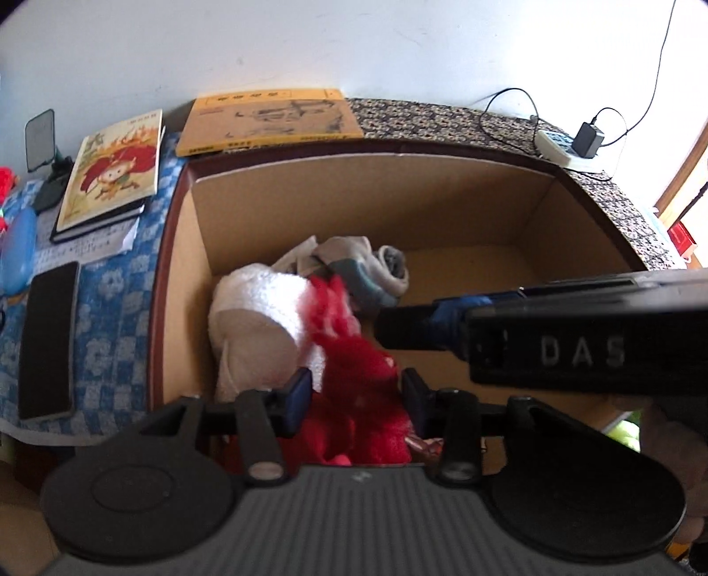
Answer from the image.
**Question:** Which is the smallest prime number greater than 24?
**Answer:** The smallest prime number greater than 24 is 29.

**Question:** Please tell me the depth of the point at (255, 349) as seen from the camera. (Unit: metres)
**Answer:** 0.169 meters, roughly.

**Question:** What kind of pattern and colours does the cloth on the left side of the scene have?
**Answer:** It has a blue and pale checked pattern with flower-like shapes.

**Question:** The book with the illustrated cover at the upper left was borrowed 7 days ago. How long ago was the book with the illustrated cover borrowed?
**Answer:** 7 days ago

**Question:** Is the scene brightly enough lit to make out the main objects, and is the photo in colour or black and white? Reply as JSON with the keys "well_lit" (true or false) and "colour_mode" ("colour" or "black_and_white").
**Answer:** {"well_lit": true, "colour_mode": "colour"}

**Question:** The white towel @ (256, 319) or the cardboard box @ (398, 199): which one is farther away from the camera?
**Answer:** I'd go with the cardboard box.

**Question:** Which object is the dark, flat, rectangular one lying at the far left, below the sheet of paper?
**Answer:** A black smartphone

